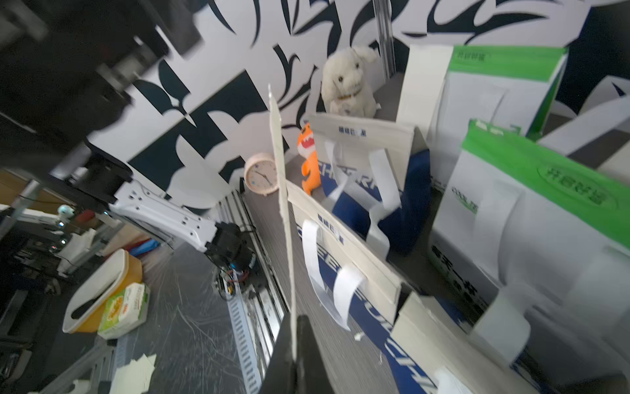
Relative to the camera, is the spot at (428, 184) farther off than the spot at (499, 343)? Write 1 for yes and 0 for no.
1
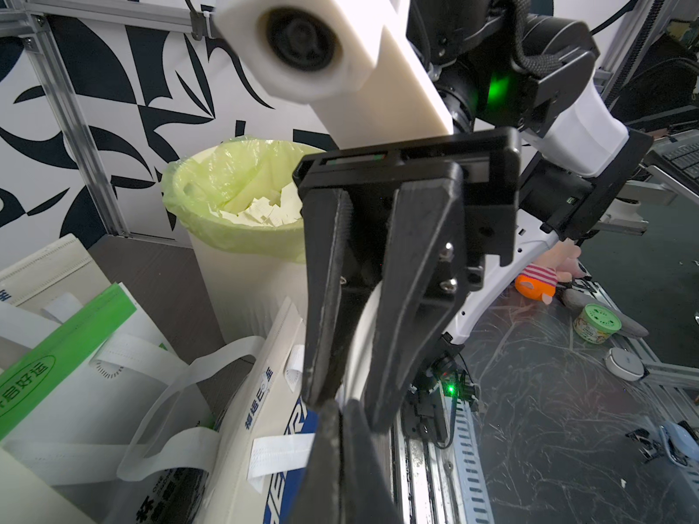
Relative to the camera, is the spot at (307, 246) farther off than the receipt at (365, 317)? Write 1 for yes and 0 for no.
1
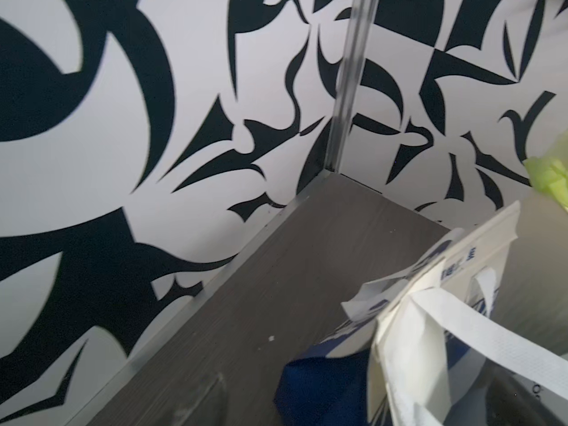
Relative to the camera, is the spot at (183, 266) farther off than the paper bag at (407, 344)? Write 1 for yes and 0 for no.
1
